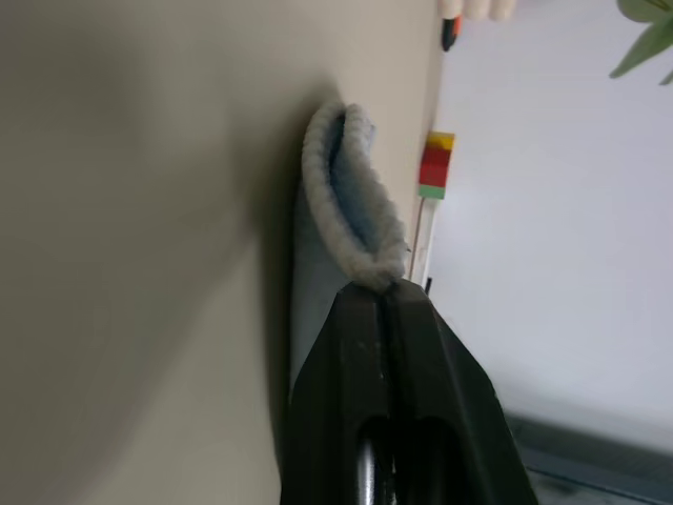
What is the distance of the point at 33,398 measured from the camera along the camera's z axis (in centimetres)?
5.8

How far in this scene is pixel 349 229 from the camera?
94mm

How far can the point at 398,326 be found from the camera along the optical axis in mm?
68

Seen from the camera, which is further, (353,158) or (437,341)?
(353,158)

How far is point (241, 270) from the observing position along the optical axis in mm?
93

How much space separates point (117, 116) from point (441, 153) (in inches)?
22.65

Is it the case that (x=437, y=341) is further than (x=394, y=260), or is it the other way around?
(x=394, y=260)

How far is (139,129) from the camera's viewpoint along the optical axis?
0.065 metres

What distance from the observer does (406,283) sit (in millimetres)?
82

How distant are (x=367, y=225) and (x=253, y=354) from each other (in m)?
0.045

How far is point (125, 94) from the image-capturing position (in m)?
0.063

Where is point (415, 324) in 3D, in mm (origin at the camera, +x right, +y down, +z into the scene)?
(13, 12, 68)

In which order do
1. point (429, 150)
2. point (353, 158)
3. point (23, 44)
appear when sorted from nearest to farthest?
point (23, 44)
point (353, 158)
point (429, 150)

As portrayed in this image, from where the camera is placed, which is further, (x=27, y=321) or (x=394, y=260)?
(x=394, y=260)

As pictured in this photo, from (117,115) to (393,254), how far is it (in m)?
0.056

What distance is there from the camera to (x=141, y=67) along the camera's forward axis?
64mm

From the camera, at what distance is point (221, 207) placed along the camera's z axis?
82 mm

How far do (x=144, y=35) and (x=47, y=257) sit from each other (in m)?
0.037

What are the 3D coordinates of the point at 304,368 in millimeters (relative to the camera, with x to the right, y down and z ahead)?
(-5, 19, 66)

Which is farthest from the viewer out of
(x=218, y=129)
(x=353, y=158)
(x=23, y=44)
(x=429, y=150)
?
(x=429, y=150)

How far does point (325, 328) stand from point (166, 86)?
0.048m

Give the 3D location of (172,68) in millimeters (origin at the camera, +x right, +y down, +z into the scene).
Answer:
(-27, -31, 68)

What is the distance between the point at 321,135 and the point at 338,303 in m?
0.048
